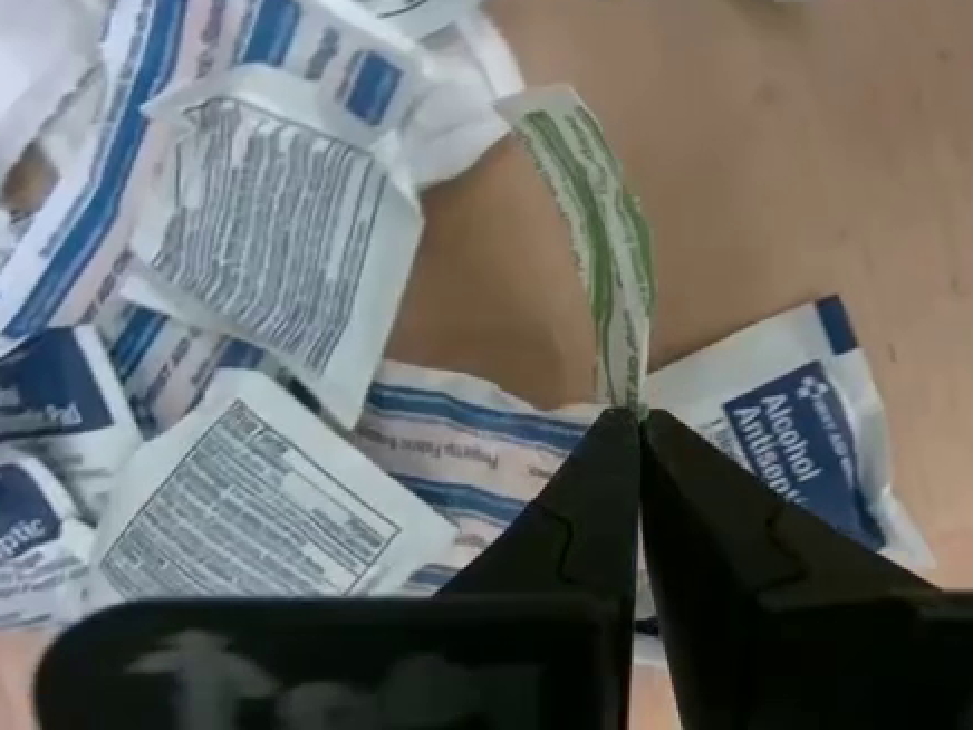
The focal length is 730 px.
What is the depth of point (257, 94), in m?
0.105
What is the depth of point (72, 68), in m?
0.120
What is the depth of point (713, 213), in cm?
12.0
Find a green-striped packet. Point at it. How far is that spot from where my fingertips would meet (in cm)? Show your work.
Where the fingertips would meet: pixel (656, 451), depth ~ 10.9 cm
Green-striped packet: pixel (550, 117), depth ~ 11.9 cm
Ahead = object depth - fingertip depth = 11.9 - 10.9 = 1.0 cm
Right of the fingertips ~ -1.6 cm
Down from the fingertips ~ -5.3 cm
Distance = sqrt(ahead**2 + right**2 + down**2) = sqrt(1.0**2 + (-1.6)**2 + (-5.3)**2) = 5.6 cm
